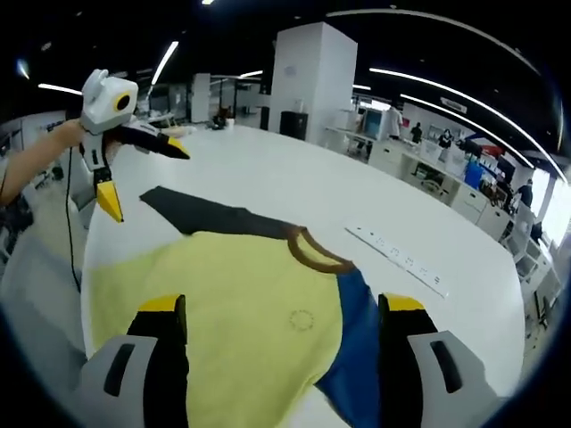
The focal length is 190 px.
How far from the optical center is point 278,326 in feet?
0.72

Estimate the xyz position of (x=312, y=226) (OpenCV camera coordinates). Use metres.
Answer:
(0.069, 0.027, 0.419)

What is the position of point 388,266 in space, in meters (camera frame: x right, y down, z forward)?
(0.215, 0.104, 0.329)

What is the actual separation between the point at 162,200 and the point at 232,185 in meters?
0.21

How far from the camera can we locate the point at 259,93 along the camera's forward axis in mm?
3150

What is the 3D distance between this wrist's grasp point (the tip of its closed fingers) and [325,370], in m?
0.14

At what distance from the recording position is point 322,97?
7.935 feet

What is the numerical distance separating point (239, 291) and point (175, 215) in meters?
0.26

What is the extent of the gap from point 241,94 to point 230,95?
392 mm

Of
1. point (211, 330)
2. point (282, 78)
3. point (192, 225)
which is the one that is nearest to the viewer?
point (211, 330)

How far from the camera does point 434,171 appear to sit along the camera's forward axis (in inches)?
130.23

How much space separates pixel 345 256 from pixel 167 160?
32.65 inches

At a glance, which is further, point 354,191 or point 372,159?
point 372,159

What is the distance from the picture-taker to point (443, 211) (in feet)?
1.86

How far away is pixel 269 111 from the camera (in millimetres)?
3105

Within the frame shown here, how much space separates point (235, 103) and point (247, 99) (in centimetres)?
47.7

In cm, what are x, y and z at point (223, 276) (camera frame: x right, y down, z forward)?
(-9.3, 9.8, 27.9)

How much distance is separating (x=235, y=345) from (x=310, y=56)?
320.9cm

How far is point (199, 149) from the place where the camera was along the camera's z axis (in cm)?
87.6

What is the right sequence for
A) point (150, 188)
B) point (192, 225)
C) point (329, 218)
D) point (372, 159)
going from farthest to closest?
point (372, 159) → point (150, 188) → point (329, 218) → point (192, 225)

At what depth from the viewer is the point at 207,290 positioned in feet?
0.83

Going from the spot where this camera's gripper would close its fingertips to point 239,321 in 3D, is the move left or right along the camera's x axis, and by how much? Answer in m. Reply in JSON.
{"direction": "left", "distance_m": 0.068}

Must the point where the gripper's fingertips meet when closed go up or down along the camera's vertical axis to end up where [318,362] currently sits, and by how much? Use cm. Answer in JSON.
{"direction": "down", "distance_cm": 12.2}

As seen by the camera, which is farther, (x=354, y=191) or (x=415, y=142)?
(x=415, y=142)

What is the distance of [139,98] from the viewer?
3900mm

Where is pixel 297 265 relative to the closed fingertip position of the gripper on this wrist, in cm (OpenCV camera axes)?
(1.5, 3.1, 18.8)

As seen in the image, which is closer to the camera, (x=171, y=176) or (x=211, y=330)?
(x=211, y=330)
